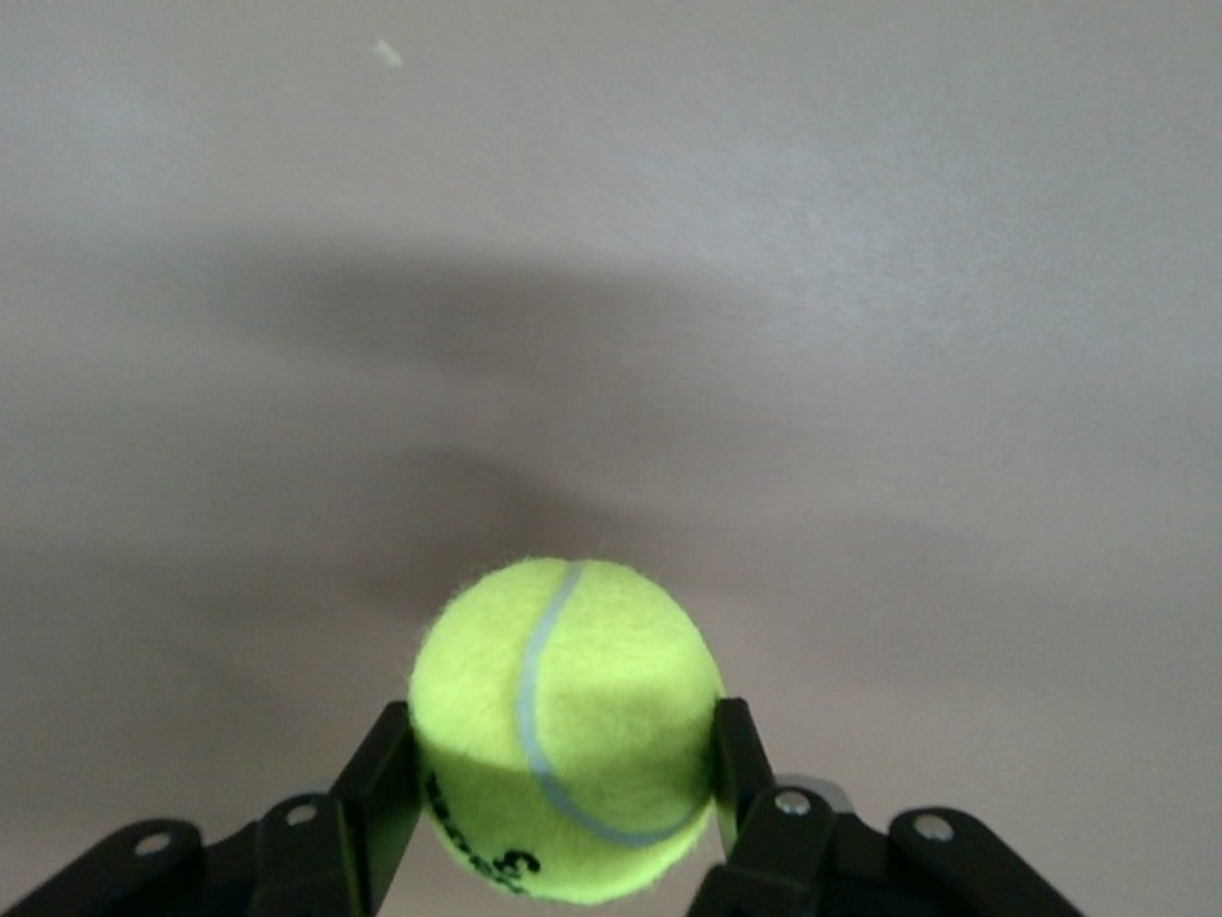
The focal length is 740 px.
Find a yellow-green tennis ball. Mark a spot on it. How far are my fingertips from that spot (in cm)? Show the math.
Where the fingertips would meet: pixel (566, 730), depth: about 16.4 cm
Yellow-green tennis ball: pixel (566, 686), depth: about 12.8 cm
Forward = object depth - fingertip depth = 12.8 - 16.4 = -3.6 cm
Right of the fingertips: about 0.2 cm
Down from the fingertips: about -2.1 cm
Total distance = sqrt(forward^2 + right^2 + down^2) = sqrt((-3.6)^2 + 0.2^2 + (-2.1)^2) = 4.2 cm
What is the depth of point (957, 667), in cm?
28.8
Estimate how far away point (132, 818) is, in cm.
32.1
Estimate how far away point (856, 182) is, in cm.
24.6
